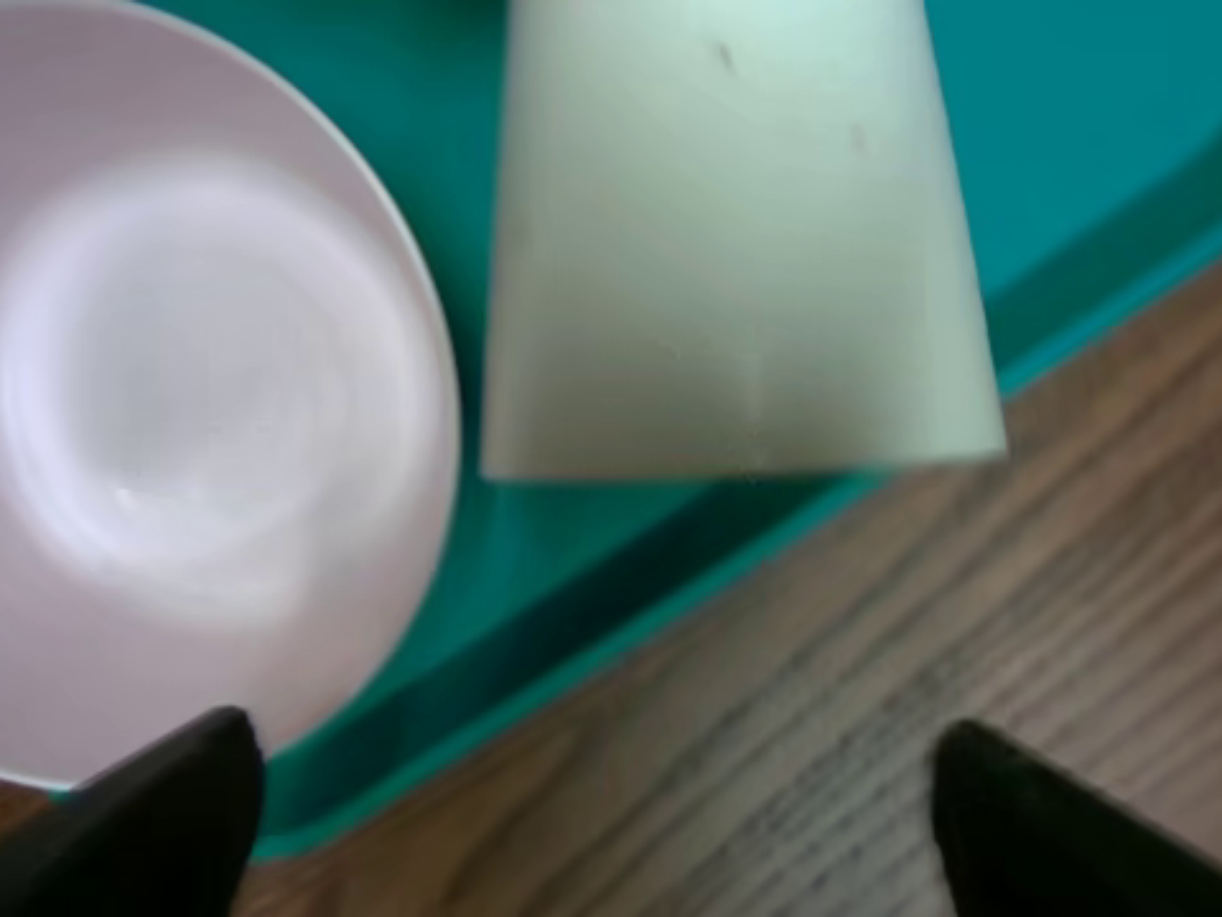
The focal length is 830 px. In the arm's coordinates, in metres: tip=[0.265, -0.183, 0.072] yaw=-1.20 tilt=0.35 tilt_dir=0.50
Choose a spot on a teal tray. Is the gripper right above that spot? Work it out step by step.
Teal tray: at (1154, 115)
Where the gripper would land: (611, 598)
Offset right in the picture ≈ 0.101 m
Offset up in the picture ≈ 0.093 m
Picture right, in the arm's axes = (cos(yaw), sin(yaw)) = (cos(-1.20), sin(-1.20)) = (0.362, -0.932)
Picture up, in the arm's axes = (-sin(yaw), cos(yaw)) = (0.932, 0.362)
Move = offset right · picture right + offset up · picture up = 0.101 · (0.362, -0.932) + 0.093 · (0.932, 0.362) = (0.123, -0.060) m
Goal = tip + move = (0.265, -0.183) + (0.123, -0.060) = (0.388, -0.243) m
Distance to move = √(0.123² + (-0.060)²) = 0.137 m
Lined up (within 0.02 m)? 0.137 ≥ 0.02, so no
